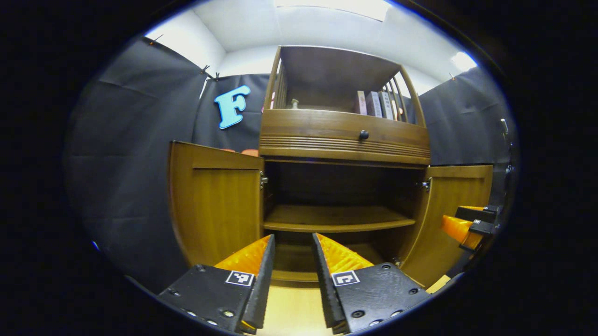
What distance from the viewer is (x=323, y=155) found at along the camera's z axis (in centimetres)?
36.5

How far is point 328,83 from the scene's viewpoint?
0.718 metres

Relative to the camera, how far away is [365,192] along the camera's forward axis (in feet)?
2.349

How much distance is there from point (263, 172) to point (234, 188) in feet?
0.478

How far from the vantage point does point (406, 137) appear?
0.365m

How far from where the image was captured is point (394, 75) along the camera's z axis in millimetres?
534

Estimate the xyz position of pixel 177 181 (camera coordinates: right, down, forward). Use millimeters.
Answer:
(-126, 15, 118)

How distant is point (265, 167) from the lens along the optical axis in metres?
0.415

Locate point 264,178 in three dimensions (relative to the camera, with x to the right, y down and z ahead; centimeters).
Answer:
(-9.2, 3.3, 39.4)

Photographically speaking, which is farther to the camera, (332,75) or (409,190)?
(332,75)

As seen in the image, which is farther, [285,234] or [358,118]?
[285,234]

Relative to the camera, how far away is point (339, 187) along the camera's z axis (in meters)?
0.720

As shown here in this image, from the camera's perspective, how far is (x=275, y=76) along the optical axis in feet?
1.431

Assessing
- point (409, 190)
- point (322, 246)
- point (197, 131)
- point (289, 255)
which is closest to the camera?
point (322, 246)

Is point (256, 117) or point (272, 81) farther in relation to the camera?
point (256, 117)

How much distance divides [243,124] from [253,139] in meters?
0.131

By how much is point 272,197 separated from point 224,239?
38.9 cm

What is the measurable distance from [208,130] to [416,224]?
1163mm

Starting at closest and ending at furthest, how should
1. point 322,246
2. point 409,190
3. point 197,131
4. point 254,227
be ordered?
point 322,246, point 254,227, point 409,190, point 197,131

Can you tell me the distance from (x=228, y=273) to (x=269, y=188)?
45.6cm

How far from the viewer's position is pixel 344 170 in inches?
27.85

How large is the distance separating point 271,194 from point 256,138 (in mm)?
431

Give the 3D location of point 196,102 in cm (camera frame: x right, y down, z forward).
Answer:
(-65.1, -47.7, 69.8)
